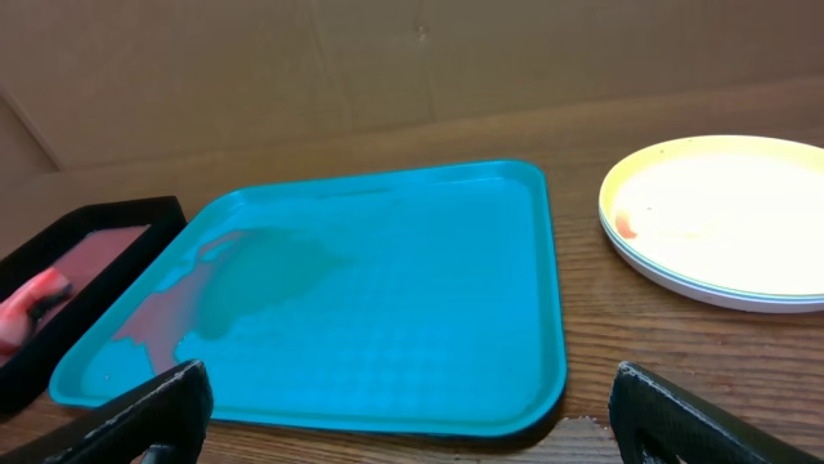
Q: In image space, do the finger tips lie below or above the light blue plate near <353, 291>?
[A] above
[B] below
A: B
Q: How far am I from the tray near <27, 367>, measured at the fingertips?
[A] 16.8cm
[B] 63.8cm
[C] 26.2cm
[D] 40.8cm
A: D
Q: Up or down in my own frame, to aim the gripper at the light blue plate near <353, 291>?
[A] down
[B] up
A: A
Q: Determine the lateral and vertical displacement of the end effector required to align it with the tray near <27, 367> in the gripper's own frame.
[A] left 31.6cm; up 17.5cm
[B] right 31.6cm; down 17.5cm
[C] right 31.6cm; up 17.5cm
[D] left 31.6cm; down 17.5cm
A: D
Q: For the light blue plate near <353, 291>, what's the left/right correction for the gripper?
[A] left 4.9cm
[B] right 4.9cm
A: A
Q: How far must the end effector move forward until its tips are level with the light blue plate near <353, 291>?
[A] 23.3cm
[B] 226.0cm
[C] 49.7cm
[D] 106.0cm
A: A
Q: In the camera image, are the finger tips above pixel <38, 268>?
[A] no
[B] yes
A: A
